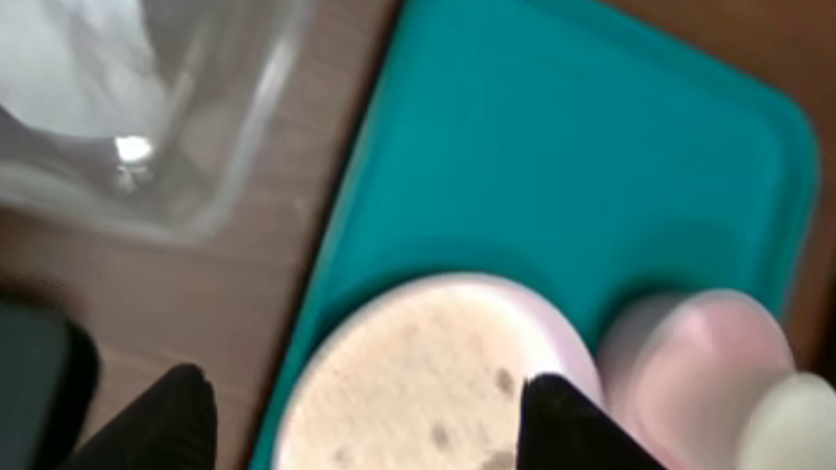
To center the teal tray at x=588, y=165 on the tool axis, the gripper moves 12 cm to the right and 14 cm down.
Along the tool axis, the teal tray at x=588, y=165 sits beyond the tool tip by 32 cm.
